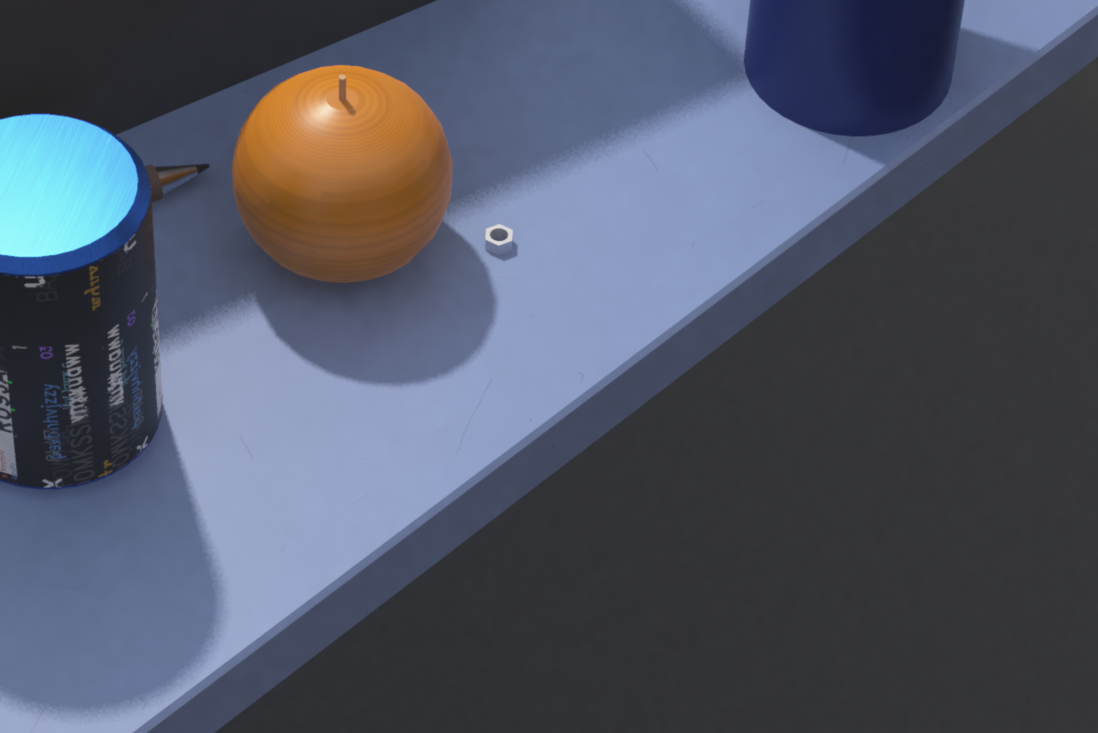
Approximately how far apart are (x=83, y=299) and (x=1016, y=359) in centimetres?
109.9

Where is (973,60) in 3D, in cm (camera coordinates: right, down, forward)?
(16.3, -11.7, 138.1)

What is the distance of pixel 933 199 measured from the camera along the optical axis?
2250 millimetres

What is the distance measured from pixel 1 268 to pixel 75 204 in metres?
0.03

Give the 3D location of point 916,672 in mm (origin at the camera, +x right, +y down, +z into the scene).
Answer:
(203, 169, 1990)

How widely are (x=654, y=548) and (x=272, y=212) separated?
2.724 feet

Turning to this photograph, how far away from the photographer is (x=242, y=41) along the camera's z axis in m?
1.34

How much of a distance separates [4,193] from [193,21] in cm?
18.7

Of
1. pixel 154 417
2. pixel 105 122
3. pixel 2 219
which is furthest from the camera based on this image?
pixel 105 122

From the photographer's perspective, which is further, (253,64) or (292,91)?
(253,64)

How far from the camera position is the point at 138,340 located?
1.18 meters

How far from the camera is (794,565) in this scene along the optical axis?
203.9 cm

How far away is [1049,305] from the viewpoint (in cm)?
219.0

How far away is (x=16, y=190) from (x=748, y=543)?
95.3cm

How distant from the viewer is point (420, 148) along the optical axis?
4.090 ft

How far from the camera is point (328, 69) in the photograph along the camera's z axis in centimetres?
126.3

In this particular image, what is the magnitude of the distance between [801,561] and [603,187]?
74.9cm

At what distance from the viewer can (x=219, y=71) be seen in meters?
1.34

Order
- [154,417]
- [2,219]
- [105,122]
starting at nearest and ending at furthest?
1. [2,219]
2. [154,417]
3. [105,122]

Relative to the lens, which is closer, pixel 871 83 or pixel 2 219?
pixel 2 219

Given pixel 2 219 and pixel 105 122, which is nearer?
pixel 2 219

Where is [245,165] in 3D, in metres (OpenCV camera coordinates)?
(-0.105, -0.070, 1.250)

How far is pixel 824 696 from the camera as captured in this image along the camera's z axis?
1975mm
